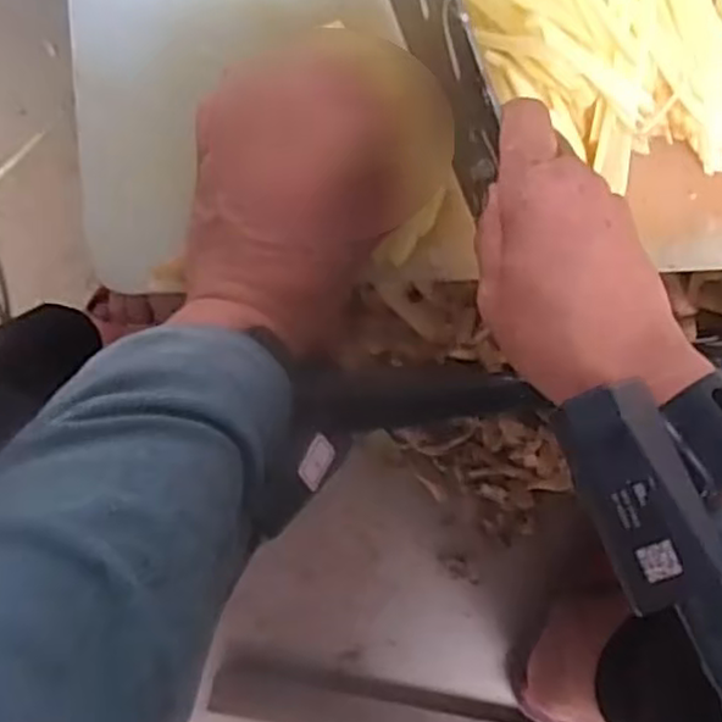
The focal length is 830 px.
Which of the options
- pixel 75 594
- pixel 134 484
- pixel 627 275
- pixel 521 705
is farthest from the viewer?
pixel 521 705

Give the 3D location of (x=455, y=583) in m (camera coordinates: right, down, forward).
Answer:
(0.081, 0.190, 0.702)

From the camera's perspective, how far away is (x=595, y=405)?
0.24 meters

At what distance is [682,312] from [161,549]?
1.237 feet

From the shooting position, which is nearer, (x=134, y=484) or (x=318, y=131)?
(x=134, y=484)

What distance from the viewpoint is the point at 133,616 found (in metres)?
0.24

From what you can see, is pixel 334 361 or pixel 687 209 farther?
pixel 334 361

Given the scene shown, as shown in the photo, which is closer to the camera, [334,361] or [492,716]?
[334,361]

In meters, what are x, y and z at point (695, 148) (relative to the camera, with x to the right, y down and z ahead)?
(0.172, -0.109, 0.409)

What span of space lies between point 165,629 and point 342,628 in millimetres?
474

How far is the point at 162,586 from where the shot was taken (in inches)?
9.95

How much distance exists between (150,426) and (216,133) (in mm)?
158

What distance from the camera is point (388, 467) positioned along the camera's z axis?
69.3 centimetres

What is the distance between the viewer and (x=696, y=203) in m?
0.42

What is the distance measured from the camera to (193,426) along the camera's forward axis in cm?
29.8

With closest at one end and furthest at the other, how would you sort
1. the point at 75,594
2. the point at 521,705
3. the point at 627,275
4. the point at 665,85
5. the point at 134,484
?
1. the point at 75,594
2. the point at 134,484
3. the point at 627,275
4. the point at 665,85
5. the point at 521,705

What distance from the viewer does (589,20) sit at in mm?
377

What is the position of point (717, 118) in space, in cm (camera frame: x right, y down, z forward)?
(18.1, -12.3, 40.2)

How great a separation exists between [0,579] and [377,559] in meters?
0.51

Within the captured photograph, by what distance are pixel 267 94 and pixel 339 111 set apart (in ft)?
0.11

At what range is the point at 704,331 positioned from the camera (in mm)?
551

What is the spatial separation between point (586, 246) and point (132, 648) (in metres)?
0.20

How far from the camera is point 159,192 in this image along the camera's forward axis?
406 mm
